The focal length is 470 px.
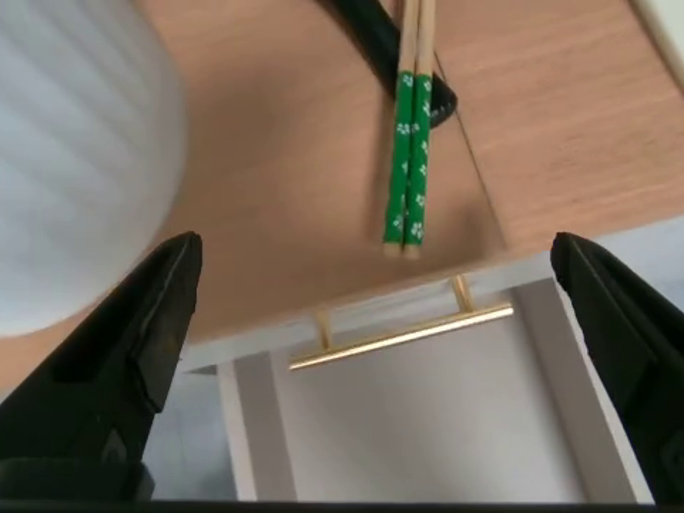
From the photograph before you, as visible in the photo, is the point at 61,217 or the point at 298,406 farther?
the point at 298,406

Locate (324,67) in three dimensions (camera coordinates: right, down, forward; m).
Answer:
(-0.009, -0.096, 0.237)

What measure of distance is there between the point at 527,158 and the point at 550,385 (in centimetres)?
44.0

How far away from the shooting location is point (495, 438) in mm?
555

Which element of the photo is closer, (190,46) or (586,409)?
(190,46)

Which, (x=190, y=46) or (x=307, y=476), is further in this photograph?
(x=307, y=476)

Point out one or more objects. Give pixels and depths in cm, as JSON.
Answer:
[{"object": "black utensil", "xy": [382, 42], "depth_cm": 22.3}]

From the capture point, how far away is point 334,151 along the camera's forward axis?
0.221 meters

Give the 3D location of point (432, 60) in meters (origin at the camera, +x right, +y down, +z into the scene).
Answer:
(0.042, -0.092, 0.218)

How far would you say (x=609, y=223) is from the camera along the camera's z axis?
0.652ft

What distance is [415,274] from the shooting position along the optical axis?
20.2cm

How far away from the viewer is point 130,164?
0.597 feet

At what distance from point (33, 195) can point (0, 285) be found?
0.042 meters

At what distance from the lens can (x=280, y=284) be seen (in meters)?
0.207

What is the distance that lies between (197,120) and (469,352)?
465 millimetres

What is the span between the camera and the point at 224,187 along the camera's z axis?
22.3 cm

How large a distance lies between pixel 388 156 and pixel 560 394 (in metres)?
0.448

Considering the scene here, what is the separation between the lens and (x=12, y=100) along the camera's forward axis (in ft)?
0.430
